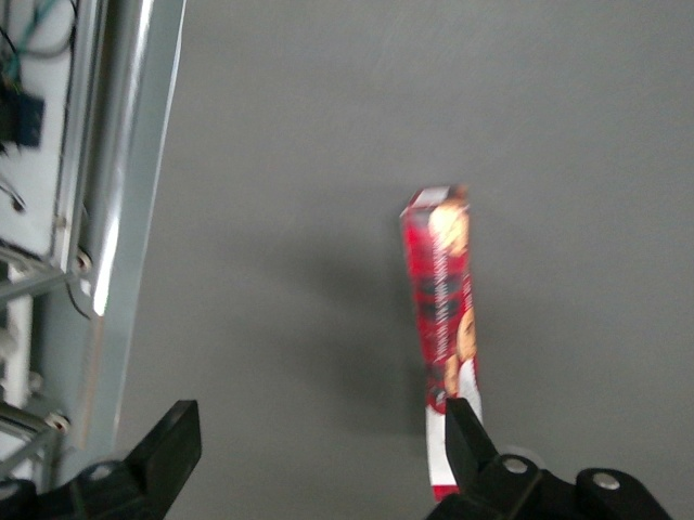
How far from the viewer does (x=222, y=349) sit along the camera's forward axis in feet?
1.420

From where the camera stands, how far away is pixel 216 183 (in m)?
0.386

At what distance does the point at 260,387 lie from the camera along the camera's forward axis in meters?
0.438

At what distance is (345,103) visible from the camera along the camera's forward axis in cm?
34.9

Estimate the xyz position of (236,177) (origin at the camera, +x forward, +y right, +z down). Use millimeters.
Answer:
(382, -103, -81)

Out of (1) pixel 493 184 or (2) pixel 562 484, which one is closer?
(2) pixel 562 484

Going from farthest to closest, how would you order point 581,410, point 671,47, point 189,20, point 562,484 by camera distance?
point 581,410
point 189,20
point 671,47
point 562,484

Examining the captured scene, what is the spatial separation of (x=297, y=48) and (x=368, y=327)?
0.824 ft

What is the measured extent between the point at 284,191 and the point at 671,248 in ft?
1.064

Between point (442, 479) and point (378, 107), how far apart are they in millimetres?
305

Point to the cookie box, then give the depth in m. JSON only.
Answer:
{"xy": [442, 314], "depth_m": 0.308}

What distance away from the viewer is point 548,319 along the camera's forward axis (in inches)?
14.50

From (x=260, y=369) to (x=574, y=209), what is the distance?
0.327 metres

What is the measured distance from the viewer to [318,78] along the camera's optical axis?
34.7 cm

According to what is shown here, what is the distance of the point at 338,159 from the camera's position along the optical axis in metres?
0.362

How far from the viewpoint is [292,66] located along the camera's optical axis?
13.70 inches

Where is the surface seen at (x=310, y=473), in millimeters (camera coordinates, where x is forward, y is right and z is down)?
(456, -43, 227)

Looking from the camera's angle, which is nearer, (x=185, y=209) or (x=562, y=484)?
(x=562, y=484)
